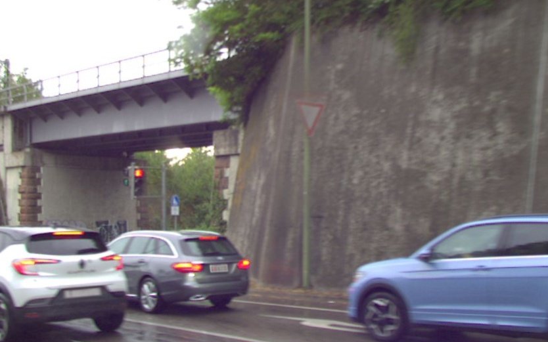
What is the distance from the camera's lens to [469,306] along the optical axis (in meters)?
7.48

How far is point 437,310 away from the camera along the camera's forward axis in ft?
25.4

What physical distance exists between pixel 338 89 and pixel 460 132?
3286 mm

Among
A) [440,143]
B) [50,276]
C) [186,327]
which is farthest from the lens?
[440,143]

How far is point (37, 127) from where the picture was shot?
40.1 meters

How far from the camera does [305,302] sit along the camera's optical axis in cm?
1320

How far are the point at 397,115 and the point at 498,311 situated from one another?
6.56 metres

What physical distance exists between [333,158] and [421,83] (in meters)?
2.37

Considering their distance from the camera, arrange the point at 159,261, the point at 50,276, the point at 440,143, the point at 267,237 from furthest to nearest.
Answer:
the point at 267,237
the point at 440,143
the point at 159,261
the point at 50,276

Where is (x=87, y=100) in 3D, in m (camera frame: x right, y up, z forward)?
(-9.91, 3.63, 34.83)

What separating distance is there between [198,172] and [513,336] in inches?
2009

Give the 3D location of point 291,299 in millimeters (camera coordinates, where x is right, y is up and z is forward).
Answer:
(356, -2590, 13465)

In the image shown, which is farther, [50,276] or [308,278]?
[308,278]

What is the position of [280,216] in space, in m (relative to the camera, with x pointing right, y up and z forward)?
(0.15, -1.01, 14.83)

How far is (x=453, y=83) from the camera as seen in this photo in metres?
12.6

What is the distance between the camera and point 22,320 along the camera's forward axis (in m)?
7.89

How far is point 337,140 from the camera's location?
1420 cm

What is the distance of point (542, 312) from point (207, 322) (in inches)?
213

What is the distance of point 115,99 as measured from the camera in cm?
3405

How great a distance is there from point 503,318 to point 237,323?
4654 millimetres

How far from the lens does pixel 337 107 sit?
14.4 meters

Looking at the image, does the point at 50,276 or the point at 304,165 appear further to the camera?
the point at 304,165

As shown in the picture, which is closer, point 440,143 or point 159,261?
point 159,261
